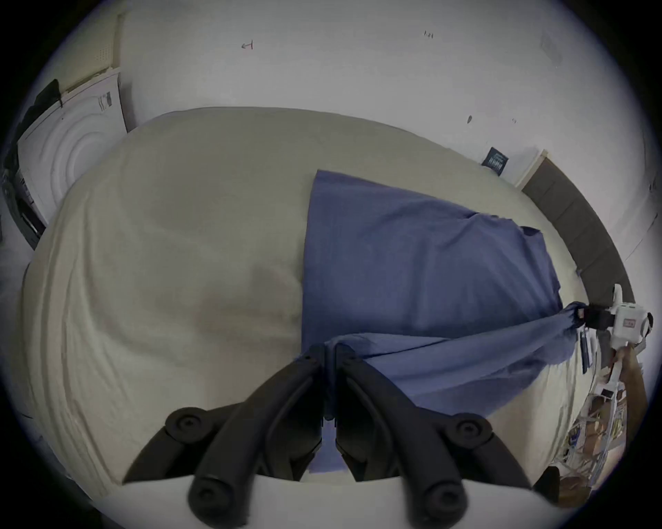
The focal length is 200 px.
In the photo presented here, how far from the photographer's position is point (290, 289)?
0.564ft

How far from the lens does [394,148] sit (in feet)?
1.497

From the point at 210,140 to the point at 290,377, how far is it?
1.564 ft

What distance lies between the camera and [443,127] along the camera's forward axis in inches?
25.38

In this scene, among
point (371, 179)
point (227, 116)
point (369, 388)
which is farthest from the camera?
point (227, 116)

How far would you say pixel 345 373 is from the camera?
0.263ft

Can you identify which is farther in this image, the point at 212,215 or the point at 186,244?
the point at 212,215

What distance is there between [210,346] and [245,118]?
0.601m

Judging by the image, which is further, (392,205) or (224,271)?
(392,205)

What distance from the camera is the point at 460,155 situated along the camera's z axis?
67.9cm

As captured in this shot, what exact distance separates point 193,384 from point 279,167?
30.5cm

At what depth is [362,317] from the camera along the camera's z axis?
0.175 meters

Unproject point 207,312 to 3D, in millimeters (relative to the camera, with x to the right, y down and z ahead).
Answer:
(-107, 41, 143)

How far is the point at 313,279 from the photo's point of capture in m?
0.182

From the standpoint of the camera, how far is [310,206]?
0.757ft

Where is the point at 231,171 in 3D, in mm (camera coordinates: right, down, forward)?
(-155, -146, 257)

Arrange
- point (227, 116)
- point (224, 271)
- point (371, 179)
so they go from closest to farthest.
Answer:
1. point (224, 271)
2. point (371, 179)
3. point (227, 116)

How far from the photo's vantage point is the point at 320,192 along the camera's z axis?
0.247 m

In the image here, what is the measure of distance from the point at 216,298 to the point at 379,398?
5.97 inches

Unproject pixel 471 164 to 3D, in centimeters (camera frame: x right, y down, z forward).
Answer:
(60.3, -43.2, 62.7)

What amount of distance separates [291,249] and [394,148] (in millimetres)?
449

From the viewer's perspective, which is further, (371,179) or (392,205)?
(371,179)

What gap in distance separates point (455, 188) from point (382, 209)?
12.04 inches
